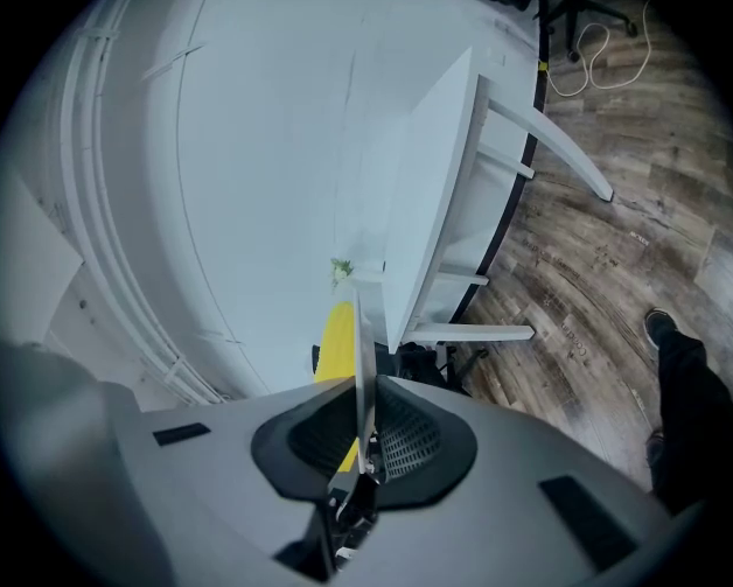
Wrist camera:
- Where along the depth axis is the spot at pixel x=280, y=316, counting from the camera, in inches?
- 57.6 inches
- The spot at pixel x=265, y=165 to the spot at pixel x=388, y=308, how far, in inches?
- 40.2 inches
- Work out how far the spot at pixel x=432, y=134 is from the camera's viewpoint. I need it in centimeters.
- 36.7 centimeters
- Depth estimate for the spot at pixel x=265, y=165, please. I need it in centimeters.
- 77.0 centimeters
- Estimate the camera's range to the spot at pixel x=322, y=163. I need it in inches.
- 30.8 inches
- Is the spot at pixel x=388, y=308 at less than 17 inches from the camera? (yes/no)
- no
